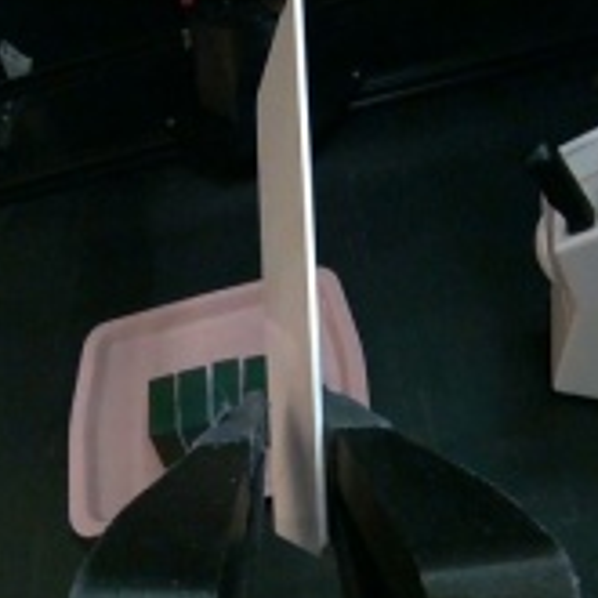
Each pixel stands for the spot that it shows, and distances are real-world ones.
pixel x=117, y=201–pixel x=360, y=385 distance: 0.31 m.
pixel x=74, y=320 distance from pixel x=288, y=592: 0.27 m.
larger camera distance pixel x=360, y=385 or pixel x=117, y=201: Pixel x=117, y=201.
less depth (pixel x=212, y=161 vs pixel x=74, y=320): Pixel x=74, y=320.
depth at pixel x=527, y=121: 0.57 m.
camera depth of pixel x=527, y=197: 0.51 m.
